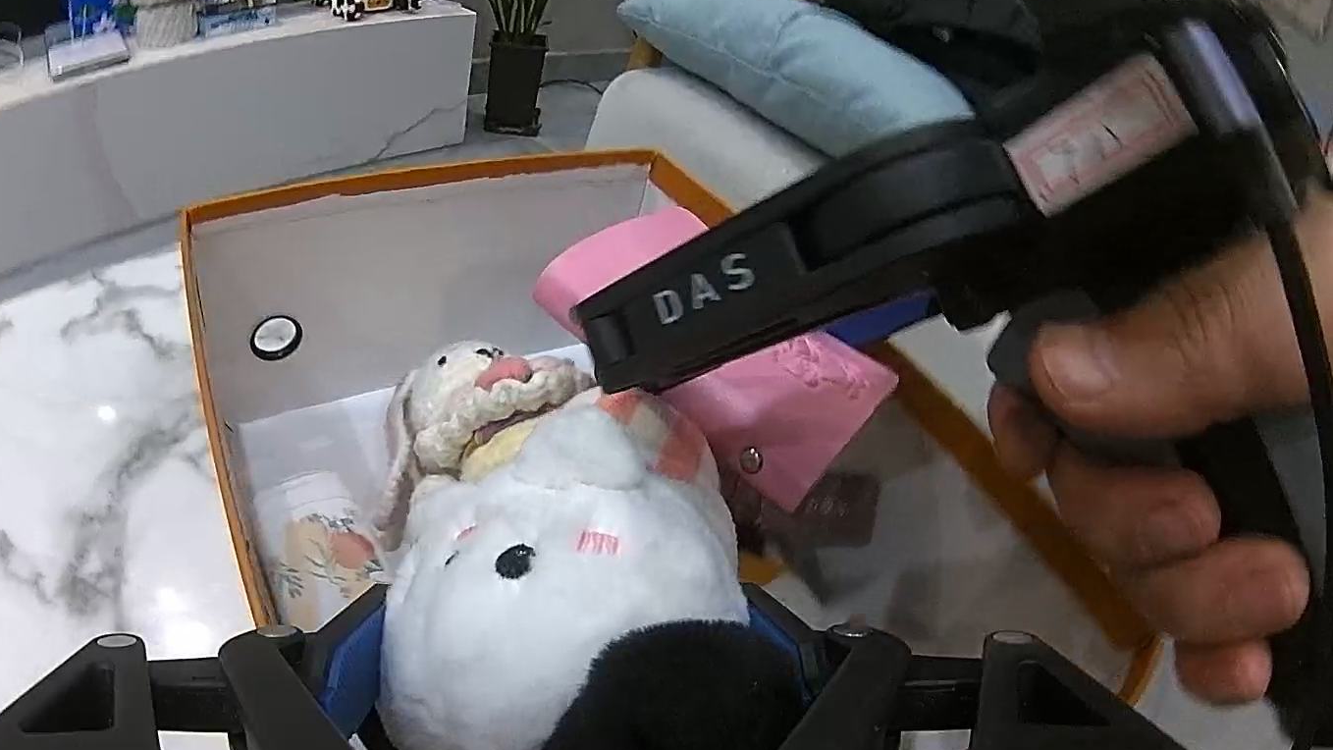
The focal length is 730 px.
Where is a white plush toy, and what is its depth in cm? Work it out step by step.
Location: (597, 543)
Opposite edges: (381, 697), (736, 560)
Size in the image = √((736 − 381)² + (697 − 560)²) = 381 px
Real size ≈ 6.6 cm
Distance = focal length × real size ÷ size in the image = 730 × 6.6 ÷ 381 = 12.6 cm
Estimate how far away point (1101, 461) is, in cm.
11.3
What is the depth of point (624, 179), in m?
0.32
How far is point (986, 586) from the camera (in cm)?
20.6
